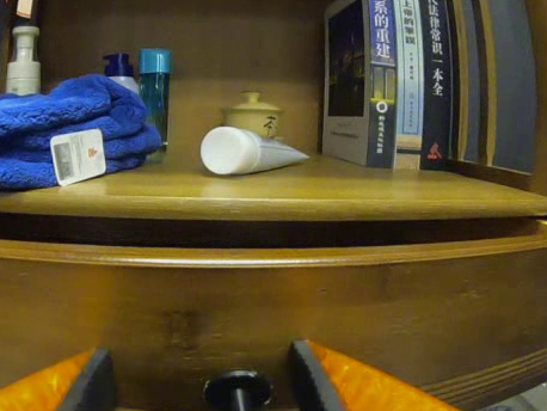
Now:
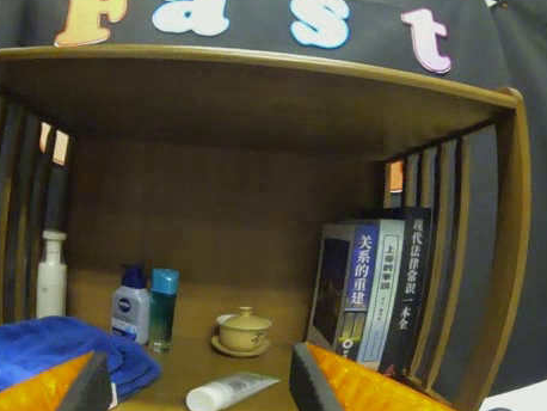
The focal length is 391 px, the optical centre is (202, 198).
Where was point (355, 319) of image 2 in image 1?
[385, 76]
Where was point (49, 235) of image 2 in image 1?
[20, 30]
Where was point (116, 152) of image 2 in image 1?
out of view
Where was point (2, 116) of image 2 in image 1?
out of view
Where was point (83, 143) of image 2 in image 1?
out of view
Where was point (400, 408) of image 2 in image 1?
on the gripper
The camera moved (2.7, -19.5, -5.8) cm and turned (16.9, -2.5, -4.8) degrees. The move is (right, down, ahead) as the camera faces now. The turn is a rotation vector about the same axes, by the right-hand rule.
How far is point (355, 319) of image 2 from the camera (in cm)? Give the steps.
In image 1: (385, 76)
Lens distortion: too large to triangulate
Depth by eye ≈ 45.1 cm
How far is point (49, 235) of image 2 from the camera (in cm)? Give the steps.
In image 1: (20, 30)
Lens distortion: too large to triangulate
Depth by eye ≈ 55.6 cm
